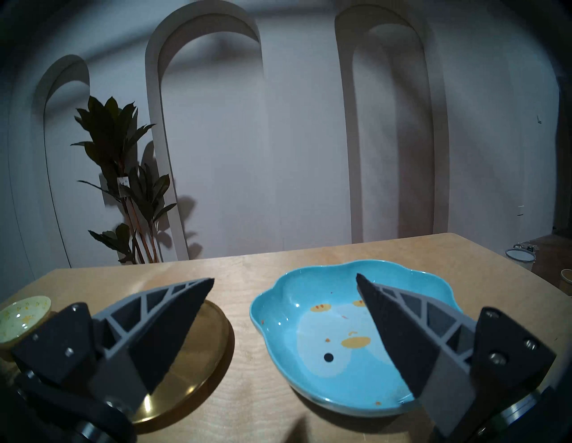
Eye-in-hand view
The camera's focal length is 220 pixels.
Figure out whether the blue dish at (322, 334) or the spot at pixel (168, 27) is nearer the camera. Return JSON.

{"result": "blue dish at (322, 334)"}

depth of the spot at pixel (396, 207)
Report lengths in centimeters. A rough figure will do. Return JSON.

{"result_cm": 172}

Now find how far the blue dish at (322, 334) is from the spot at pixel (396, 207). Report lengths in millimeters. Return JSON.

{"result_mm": 1718}

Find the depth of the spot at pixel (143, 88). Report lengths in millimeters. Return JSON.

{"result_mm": 1285}

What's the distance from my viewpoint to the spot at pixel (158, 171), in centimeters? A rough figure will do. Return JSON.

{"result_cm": 143}

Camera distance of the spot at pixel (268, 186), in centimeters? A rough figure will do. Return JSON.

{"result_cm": 165}

